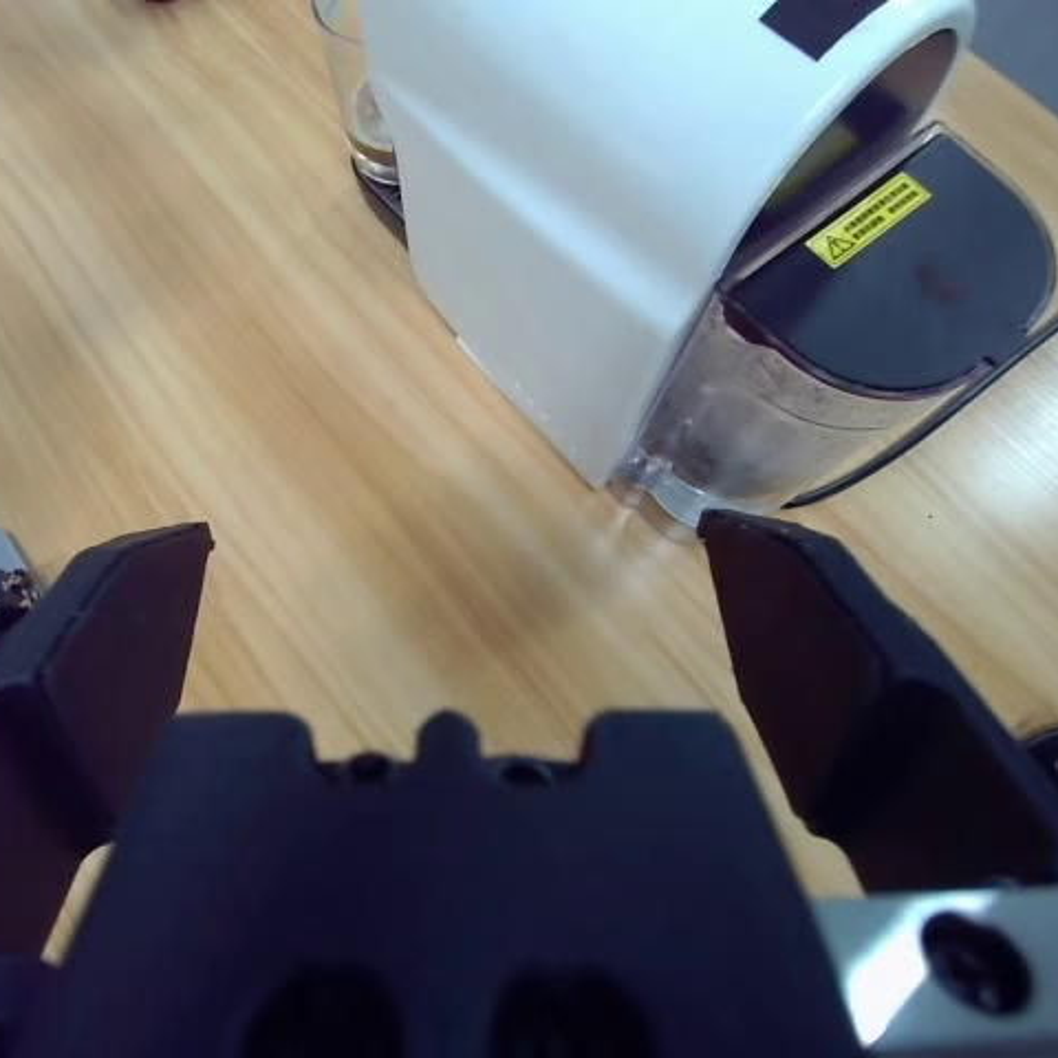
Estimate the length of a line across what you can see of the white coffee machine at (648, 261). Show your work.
True span ≈ 27.8 cm
Edge pixels: (413, 261), (1050, 261)
Span in pixels = 1050 − 413 = 637 px
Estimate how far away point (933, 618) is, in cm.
33.6
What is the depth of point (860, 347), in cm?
19.2
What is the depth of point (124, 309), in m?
0.405
